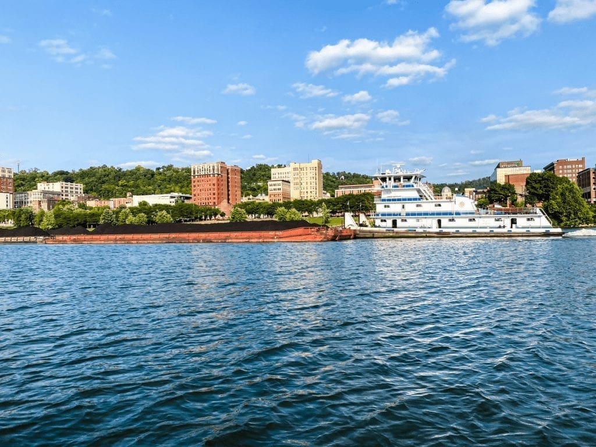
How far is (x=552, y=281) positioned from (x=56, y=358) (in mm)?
27192

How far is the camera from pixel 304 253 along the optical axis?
50719 millimetres

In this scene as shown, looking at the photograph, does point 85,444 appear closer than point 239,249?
Yes

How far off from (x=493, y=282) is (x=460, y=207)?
50.7 m

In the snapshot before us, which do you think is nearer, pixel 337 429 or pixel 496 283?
pixel 337 429

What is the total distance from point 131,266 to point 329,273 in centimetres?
2095

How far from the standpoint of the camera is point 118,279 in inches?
1209

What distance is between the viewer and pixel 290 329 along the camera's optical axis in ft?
51.9

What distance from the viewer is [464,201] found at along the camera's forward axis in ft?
239

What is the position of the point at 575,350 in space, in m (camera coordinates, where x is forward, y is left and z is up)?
(12.95, -8.91, -4.07)

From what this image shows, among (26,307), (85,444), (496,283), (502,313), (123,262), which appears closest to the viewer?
(85,444)

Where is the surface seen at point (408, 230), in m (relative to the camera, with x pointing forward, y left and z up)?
(72.56, -19.86, -1.31)

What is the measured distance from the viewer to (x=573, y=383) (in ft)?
34.2

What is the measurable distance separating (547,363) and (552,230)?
226 feet

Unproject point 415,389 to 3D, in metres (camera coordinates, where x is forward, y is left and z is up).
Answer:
(10.18, -2.98, -4.20)

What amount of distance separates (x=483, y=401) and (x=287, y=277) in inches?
826

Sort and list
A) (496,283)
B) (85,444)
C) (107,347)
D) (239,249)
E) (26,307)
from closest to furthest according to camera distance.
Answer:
(85,444), (107,347), (26,307), (496,283), (239,249)

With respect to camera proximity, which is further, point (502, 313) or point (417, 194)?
point (417, 194)

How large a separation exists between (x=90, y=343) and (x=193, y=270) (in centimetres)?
2118

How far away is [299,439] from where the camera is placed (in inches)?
311

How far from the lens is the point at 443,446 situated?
759 cm

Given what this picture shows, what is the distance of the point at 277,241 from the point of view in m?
79.9

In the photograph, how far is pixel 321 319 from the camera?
56.9 ft
